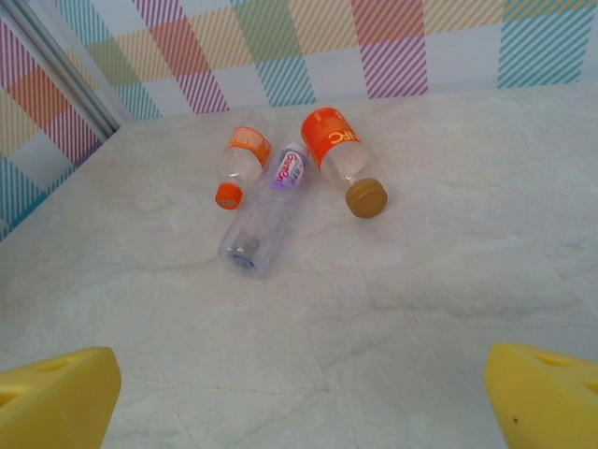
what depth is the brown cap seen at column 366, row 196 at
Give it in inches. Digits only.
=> 14.5
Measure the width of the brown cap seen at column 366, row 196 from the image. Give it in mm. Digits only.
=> 40
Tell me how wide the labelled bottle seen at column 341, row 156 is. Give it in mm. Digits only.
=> 57
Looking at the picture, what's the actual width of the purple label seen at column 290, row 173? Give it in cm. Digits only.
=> 2.8
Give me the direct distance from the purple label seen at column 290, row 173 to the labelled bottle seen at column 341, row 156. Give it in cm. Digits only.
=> 6.0
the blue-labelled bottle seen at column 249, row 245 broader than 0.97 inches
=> yes
